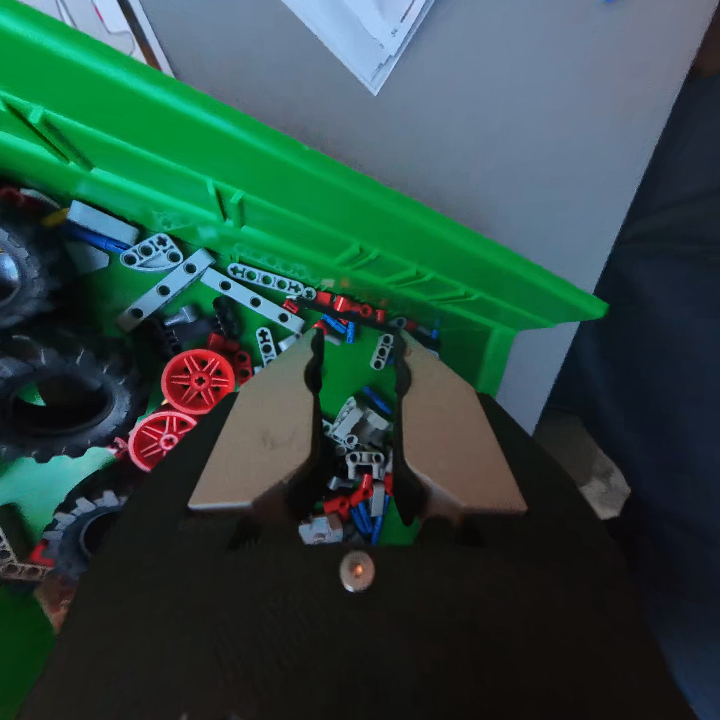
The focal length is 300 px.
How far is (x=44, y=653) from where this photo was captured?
0.13 m

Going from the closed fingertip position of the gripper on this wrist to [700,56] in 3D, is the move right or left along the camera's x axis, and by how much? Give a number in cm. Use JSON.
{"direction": "right", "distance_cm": 40.7}

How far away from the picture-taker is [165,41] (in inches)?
5.54

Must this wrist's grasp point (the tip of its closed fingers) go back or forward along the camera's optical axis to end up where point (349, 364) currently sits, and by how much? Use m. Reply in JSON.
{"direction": "forward", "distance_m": 0.035}

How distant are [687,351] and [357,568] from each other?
29.1 centimetres

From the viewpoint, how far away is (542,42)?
20.6 centimetres

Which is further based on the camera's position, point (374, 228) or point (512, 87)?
point (512, 87)

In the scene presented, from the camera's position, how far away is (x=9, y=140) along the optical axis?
3.54 inches

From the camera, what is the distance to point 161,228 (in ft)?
0.45

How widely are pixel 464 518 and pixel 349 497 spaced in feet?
0.47

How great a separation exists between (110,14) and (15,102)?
0.378 feet

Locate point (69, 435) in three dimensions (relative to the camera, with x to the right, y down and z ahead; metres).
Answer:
(-0.118, 0.031, 0.123)

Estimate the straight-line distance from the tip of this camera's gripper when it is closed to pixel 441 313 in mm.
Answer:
43

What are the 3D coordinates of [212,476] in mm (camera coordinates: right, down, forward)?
(-34, 26, 69)

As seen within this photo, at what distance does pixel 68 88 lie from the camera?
63 mm

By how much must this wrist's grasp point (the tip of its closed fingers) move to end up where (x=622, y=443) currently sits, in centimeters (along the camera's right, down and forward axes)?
(22.5, 8.6, 10.7)

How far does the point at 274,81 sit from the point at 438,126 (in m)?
0.10

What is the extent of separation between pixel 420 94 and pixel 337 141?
64 millimetres

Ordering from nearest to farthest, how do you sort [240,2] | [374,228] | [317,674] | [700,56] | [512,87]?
[317,674] < [374,228] < [240,2] < [512,87] < [700,56]

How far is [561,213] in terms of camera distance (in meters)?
0.23

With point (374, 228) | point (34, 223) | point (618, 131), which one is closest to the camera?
point (374, 228)

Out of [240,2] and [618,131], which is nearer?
[240,2]

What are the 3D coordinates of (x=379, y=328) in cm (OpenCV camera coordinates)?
(1.1, -1.9, 17.9)

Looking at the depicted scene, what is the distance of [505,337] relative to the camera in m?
0.16

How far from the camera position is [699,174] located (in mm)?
250

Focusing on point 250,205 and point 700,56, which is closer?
point 250,205

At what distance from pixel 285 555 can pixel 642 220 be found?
0.38 metres
